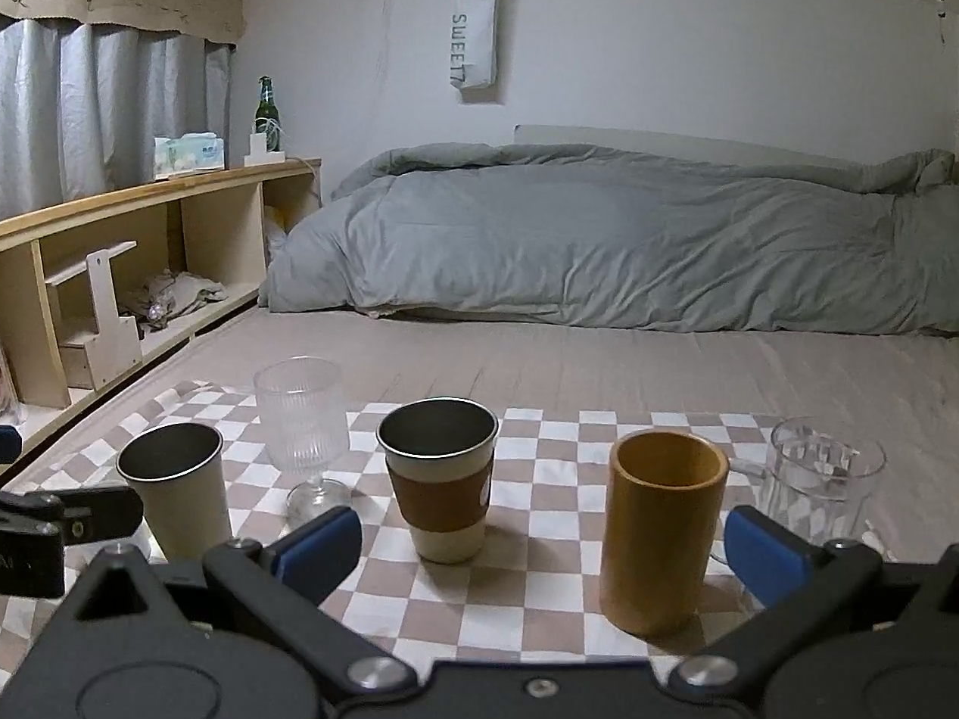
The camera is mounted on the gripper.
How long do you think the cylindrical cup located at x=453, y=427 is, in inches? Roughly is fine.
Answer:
approximately 5 inches
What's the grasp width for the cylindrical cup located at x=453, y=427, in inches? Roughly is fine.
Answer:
approximately 3 inches
